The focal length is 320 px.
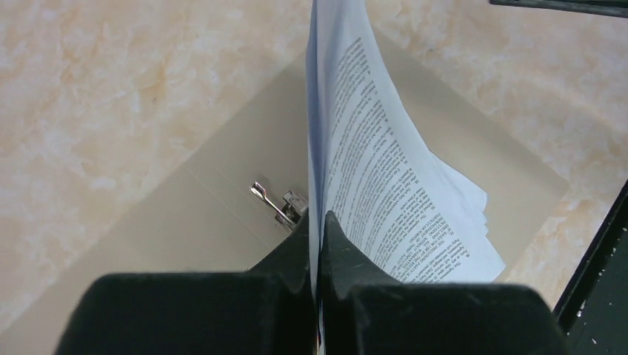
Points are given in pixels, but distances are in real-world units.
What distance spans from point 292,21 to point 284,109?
109mm

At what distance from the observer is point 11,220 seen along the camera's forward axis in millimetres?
296

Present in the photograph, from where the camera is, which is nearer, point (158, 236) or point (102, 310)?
point (102, 310)

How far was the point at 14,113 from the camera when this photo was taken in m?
0.320

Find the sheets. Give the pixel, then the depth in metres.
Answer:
[385,171], 0.270 metres

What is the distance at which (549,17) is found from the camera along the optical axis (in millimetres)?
377

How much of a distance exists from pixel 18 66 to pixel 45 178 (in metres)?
0.130

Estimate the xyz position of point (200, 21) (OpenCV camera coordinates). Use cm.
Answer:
(-13.3, -17.4, 35.4)

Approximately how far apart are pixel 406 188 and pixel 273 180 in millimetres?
127

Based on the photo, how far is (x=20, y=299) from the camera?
0.922 feet

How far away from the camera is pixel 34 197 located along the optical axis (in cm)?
30.2

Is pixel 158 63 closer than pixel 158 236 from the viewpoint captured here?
No

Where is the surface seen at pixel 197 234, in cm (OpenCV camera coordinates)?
(-11.5, 5.3, 30.1)

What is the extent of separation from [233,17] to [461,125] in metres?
0.278

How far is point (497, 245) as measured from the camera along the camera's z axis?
1.020 ft

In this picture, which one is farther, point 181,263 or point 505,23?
point 505,23

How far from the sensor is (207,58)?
0.344 metres

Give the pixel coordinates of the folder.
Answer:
[215, 200]

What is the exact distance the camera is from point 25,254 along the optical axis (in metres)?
0.290
